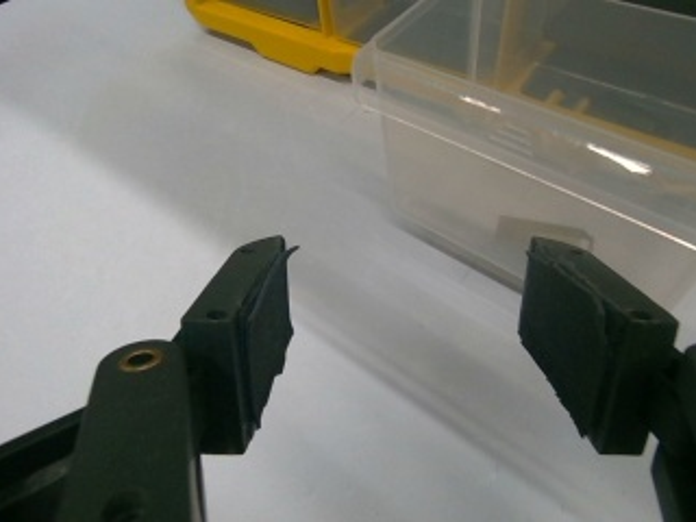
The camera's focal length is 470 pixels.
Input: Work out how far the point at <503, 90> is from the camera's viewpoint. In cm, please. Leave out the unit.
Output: 20.9
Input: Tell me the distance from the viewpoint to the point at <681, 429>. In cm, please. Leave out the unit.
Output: 6.6
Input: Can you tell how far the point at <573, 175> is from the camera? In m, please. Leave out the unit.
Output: 0.119
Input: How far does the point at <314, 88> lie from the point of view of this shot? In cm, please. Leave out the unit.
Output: 32.1
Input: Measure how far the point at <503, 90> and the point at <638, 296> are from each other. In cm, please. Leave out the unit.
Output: 15.7
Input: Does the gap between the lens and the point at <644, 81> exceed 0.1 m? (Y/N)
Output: Y
